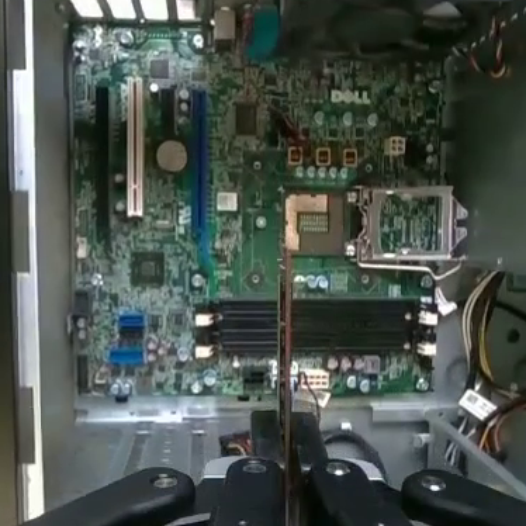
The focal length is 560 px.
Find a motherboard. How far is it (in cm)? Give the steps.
Pixel: (220, 159)
Endpoints: (259, 398), (261, 62)
Apparent size = √((261 - 259)² + (398 - 62)²) = 336 px
Real size ≈ 22.4 cm
Distance = focal length · real size / apparent size = 560 · 22.4 / 336 = 37.3 cm
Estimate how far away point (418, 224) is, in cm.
37.8
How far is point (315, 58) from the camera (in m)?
0.361
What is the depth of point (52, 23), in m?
0.322
